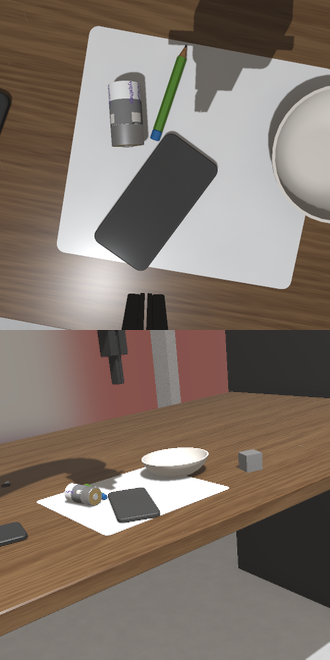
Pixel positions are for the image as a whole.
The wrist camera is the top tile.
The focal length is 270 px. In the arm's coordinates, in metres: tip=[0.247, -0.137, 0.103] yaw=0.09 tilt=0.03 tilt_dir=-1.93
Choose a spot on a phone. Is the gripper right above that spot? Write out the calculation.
Phone: pixel (156, 202)
Where the gripper would land: (151, 209)
Offset right in the image ~ 0.005 m
Offset up in the image ~ 0.009 m
Image right, in the arm's axes = (cos(yaw), sin(yaw)) = (cos(0.09), sin(0.09)) = (0.996, 0.090)
Image up, in the arm's axes = (-sin(yaw), cos(yaw)) = (-0.090, 0.996)
Move = offset right * image right + offset up * image up = 0.005 * (0.996, 0.090) + 0.009 * (-0.090, 0.996) = (0.004, 0.009) m
Target = tip + move = (0.247, -0.137) + (0.004, 0.009) = (0.251, -0.128) m
Length of the move = sqrt(0.004**2 + 0.009**2) = 0.010 m
Lined up (within 0.02 m)? 0.010 < 0.02, so yes
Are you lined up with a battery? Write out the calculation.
Battery: pixel (125, 114)
Where the gripper would land: (151, 209)
Offset right in the image ~ -0.027 m
Offset up in the image ~ 0.097 m
Image right, in the arm's axes = (cos(yaw), sin(yaw)) = (cos(0.09), sin(0.09)) = (0.996, 0.090)
Image up, in the arm's axes = (-sin(yaw), cos(yaw)) = (-0.090, 0.996)
Move = offset right * image right + offset up * image up = -0.027 * (0.996, 0.090) + 0.097 * (-0.090, 0.996) = (-0.036, 0.094) m
Target = tip + move = (0.247, -0.137) + (-0.036, 0.094) = (0.211, -0.043) m
Length of the move = sqrt((-0.036)**2 + 0.094**2) = 0.101 m
Lined up (within 0.02 m)? 0.101 >= 0.02, so no
